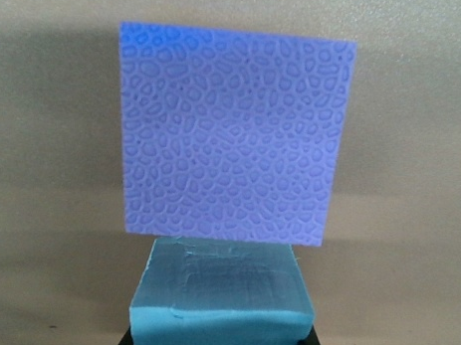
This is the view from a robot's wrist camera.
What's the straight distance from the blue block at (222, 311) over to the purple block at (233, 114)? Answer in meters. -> approx. 0.066 m
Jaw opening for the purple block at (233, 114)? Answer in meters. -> approx. 0.060 m
